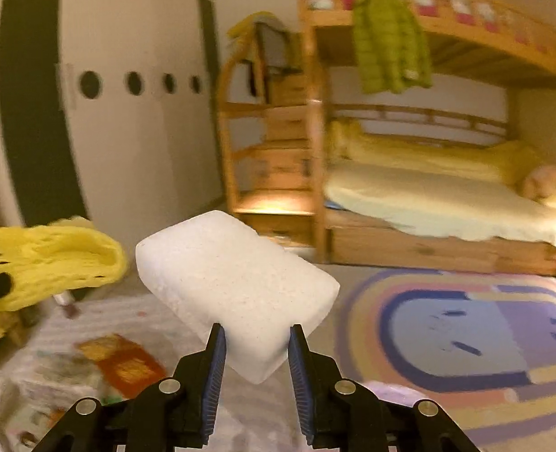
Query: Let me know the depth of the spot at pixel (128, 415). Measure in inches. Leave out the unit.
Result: 2.1
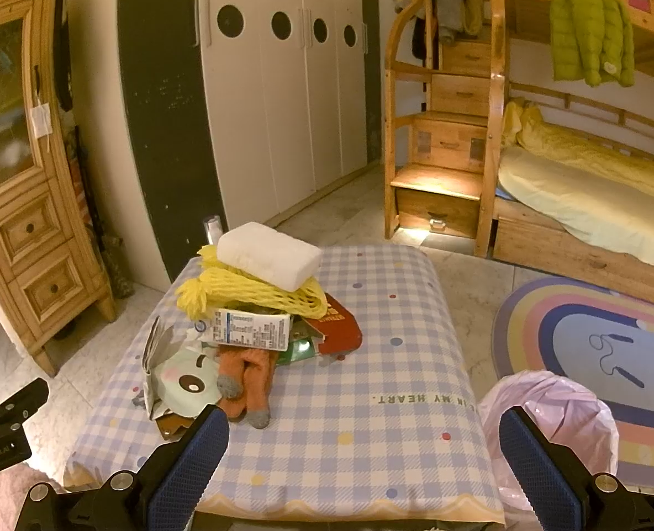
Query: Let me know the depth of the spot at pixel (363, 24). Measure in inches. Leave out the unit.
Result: 82.3
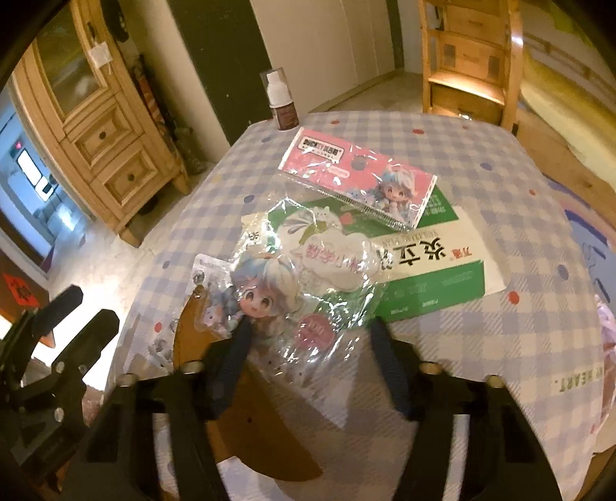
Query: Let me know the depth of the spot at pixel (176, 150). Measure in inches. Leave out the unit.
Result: 40.2
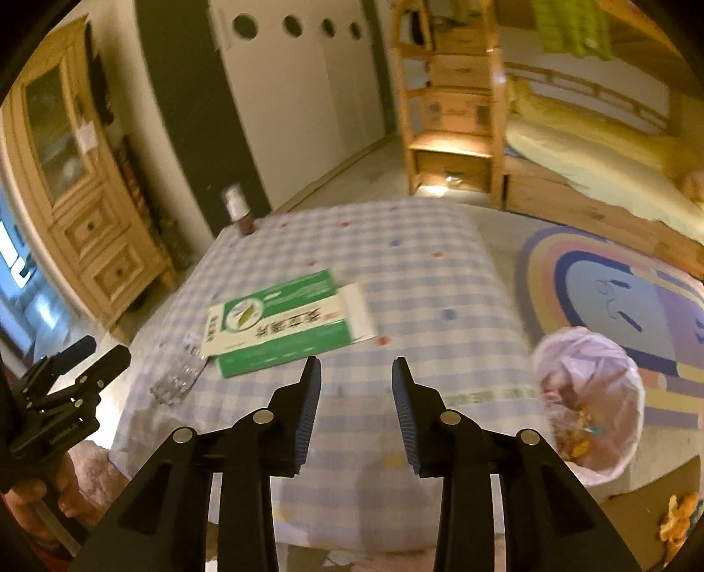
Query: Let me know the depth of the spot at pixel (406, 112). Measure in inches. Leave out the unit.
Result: 40.9
